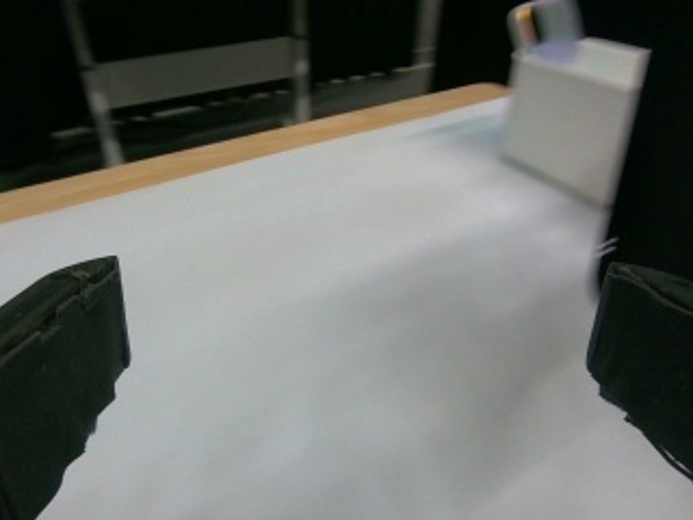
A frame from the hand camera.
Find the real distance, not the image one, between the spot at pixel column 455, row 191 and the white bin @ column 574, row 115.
approximately 4.2 inches
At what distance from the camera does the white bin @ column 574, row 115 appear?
approximately 15.0 inches
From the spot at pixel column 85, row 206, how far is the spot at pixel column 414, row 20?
approximately 100.1 inches
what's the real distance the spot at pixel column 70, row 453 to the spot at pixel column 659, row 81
approximately 8.2 inches
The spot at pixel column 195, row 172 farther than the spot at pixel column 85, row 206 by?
approximately 3.6 inches
